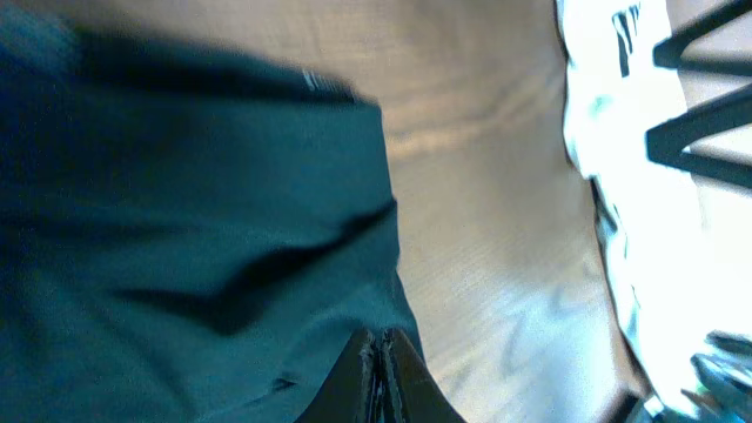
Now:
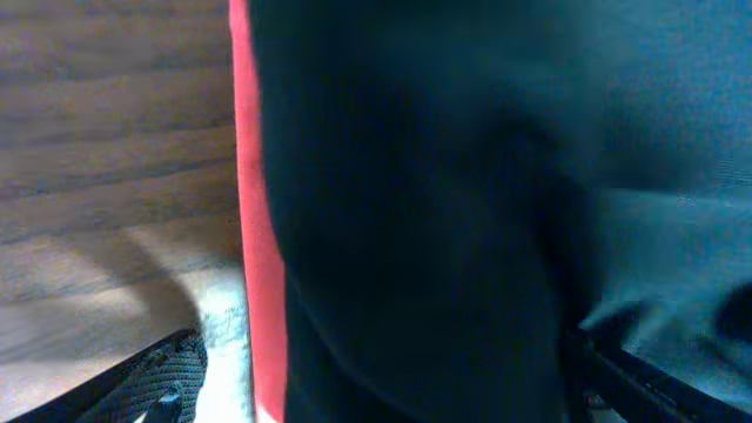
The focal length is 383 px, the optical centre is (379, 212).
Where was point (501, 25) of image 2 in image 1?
[14, 142]
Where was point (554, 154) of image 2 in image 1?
[76, 213]
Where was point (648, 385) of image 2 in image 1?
on the gripper
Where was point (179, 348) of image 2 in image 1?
on the gripper
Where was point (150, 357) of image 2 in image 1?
on the gripper
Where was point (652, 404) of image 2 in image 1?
on the gripper
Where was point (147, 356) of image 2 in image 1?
on the gripper
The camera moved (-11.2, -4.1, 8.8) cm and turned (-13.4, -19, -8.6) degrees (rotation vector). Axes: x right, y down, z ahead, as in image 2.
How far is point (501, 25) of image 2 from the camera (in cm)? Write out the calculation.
In image 1: (14, 142)
Lens distortion: small
Corrected for the turn = (14, 142) rotated by (13.4, 19, 8.6) degrees = (204, 30)
Shift in x = 204 - 501 = -297 px
Pixels from centre = 204 - 379 = -175 px
Depth = (focal length * move right - pixels from centre * move ahead) / shift = (383 * (-11.2) - (-175) * 8.8) / (-297) = (-4289.6 - (-1540)) / (-297) = -2749.6 / (-297) = 9.3 cm
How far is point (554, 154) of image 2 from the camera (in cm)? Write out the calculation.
In image 1: (76, 213)
Lens distortion: small
Corrected for the turn = (76, 213) rotated by (13.4, 19, 8.6) degrees = (247, 98)
Shift in x = 247 - 554 = -307 px
Pixels from centre = 247 - 379 = -132 px
Depth = (focal length * move right - pixels from centre * move ahead) / shift = (383 * (-11.2) - (-132) * 8.8) / (-307) = (-4289.6 - (-1161.6)) / (-307) = -3128 / (-307) = 10.2 cm
